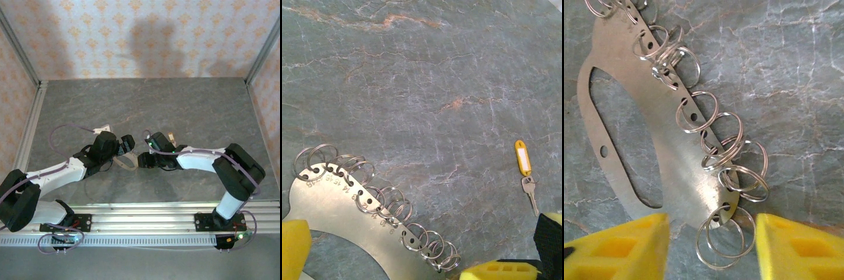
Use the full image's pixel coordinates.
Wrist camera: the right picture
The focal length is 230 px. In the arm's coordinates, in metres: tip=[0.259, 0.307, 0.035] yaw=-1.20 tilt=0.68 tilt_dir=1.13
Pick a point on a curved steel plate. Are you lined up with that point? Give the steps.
Curved steel plate: pixel (641, 116)
Going straight down, the gripper lands at: (730, 213)
Gap right in the image ≈ -0.057 m
Gap up in the image ≈ 0.049 m
Image right, in the arm's axes = (cos(yaw), sin(yaw)) = (cos(-1.20), sin(-1.20)) = (0.362, -0.932)
Image up, in the arm's axes = (-sin(yaw), cos(yaw)) = (0.932, 0.362)
Move = gap right · image right + gap up · image up = -0.057 · (0.362, -0.932) + 0.049 · (0.932, 0.362) = (0.025, 0.071) m
New position = tip + move = (0.259, 0.307) + (0.025, 0.071) = (0.284, 0.378) m
Distance to move = √(0.025² + 0.071²) = 0.075 m
Lined up (within 0.02 m)? 0.075 ≥ 0.02, so no
